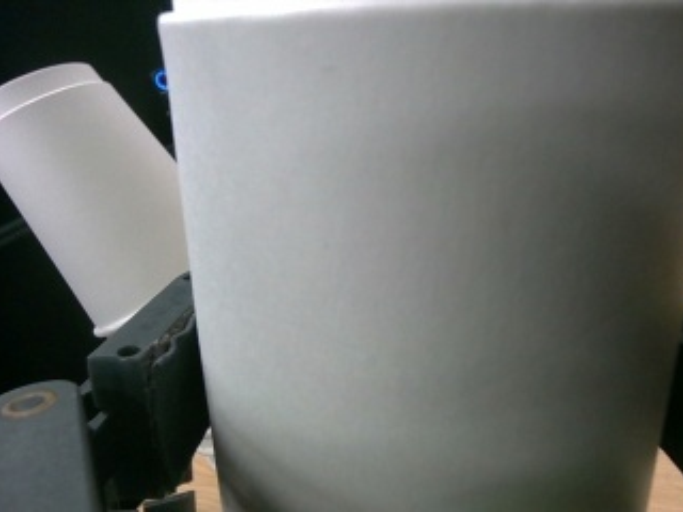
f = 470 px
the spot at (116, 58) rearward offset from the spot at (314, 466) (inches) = 54.2
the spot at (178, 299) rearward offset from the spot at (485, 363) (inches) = 1.3
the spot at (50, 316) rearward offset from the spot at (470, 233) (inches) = 48.5
